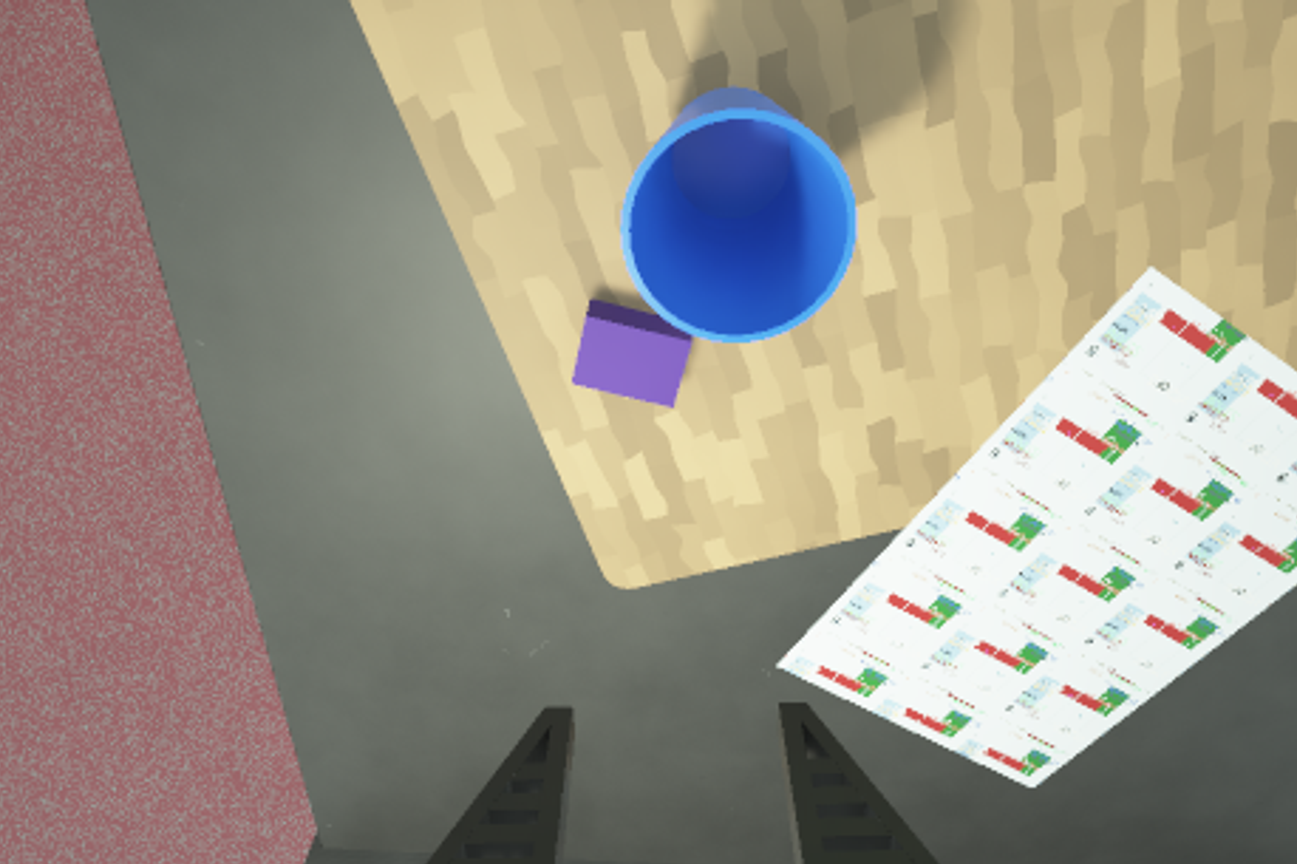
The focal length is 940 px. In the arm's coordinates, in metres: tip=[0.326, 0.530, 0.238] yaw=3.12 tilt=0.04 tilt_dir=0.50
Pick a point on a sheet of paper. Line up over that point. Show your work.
Sheet of paper: pixel (1105, 539)
Spot straight below the gripper: (691, 197)
Gap right in the picture ≈ 0.227 m
Gap up in the picture ≈ -0.188 m
Picture right, in the arm's axes = (cos(yaw), sin(yaw)) = (cos(3.12), sin(3.12)) = (-1.000, 0.022)
Picture up, in the arm's axes = (-sin(yaw), cos(yaw)) = (-0.022, -1.000)
Move = gap right × picture right + gap up × picture up = 0.227 × (-1.000, 0.022) + (-0.188) × (-0.022, -1.000) = (-0.223, 0.193) m
New position = tip + move = (0.326, 0.530) + (-0.223, 0.193) = (0.103, 0.723) m
Length of the move = √((-0.223)² + 0.193²) = 0.295 m
Lined up already (within 0.02 m)? 0.295 ≥ 0.02, so no
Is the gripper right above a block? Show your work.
Block: pixel (630, 352)
Spot straight below the gripper: (691, 197)
Gap right in the picture ≈ -0.029 m
Gap up in the picture ≈ -0.067 m
Picture right, in the arm's axes = (cos(yaw), sin(yaw)) = (cos(3.12), sin(3.12)) = (-1.000, 0.022)
Picture up, in the arm's axes = (-sin(yaw), cos(yaw)) = (-0.022, -1.000)
Move = gap right × picture right + gap up × picture up = -0.029 × (-1.000, 0.022) + (-0.067) × (-0.022, -1.000) = (0.030, 0.066) m
New position = tip + move = (0.326, 0.530) + (0.030, 0.066) = (0.356, 0.596) m
Length of the move = √(0.030² + 0.066²) = 0.072 m
Lined up (within 0.02 m)? 0.072 ≥ 0.02, so no
